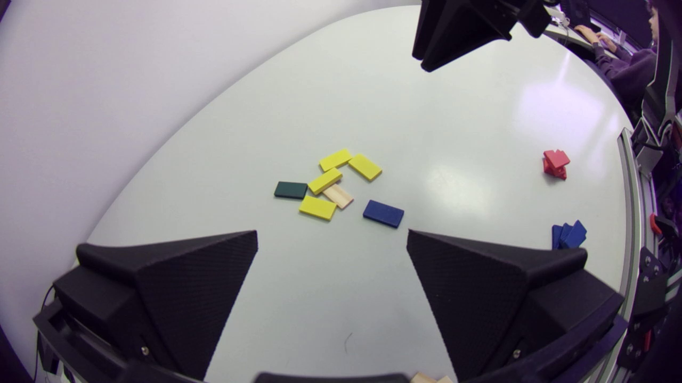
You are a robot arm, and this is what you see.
> For this image, determine the depth of the spot at x=155, y=81.
A) 42 centimetres B) 66 centimetres C) 26 centimetres D) 17 centimetres
A) 42 centimetres
> What depth does the camera see the spot at x=445, y=199 at?
A) 8 centimetres B) 17 centimetres C) 26 centimetres D) 12 centimetres
C) 26 centimetres
> From this vantage point, how far off is the spot at x=180, y=236?
A) 30 centimetres B) 16 centimetres
A) 30 centimetres
> does the spot at x=399, y=149 sit further than 40 centimetres away from the lens
A) Yes B) No
B) No
